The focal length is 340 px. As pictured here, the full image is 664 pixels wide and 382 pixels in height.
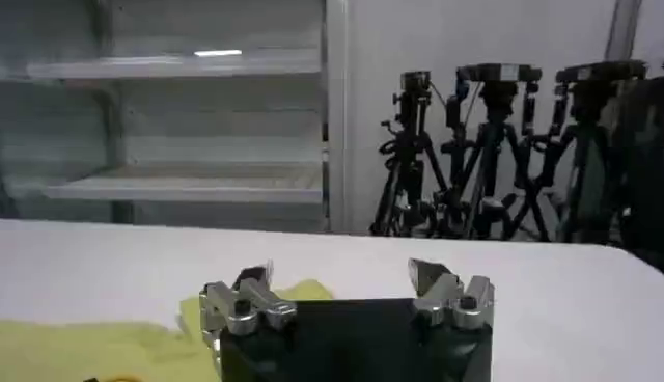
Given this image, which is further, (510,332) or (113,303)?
(113,303)

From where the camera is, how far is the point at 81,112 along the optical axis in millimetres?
1244

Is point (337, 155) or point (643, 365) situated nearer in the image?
point (643, 365)

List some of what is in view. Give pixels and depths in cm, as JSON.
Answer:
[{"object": "T-shirt", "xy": [105, 347], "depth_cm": 28.2}]

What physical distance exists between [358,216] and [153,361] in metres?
1.271

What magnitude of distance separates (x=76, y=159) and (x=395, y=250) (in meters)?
1.282

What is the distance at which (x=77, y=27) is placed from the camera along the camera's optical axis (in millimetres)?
1211

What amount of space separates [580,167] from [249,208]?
114.8cm

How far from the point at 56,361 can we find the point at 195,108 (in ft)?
3.965

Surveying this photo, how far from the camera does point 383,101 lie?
1.416 meters

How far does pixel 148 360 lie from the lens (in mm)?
268

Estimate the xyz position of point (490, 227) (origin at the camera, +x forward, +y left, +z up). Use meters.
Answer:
(1.110, -0.499, -0.097)

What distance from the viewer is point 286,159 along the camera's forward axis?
1.342 meters

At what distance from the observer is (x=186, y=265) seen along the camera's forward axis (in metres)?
0.423

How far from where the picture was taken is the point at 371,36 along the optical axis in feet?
4.476

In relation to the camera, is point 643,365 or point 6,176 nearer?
point 643,365

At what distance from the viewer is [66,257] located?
17.49 inches

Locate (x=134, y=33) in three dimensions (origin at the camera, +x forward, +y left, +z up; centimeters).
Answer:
(130.5, 77.5, 62.8)
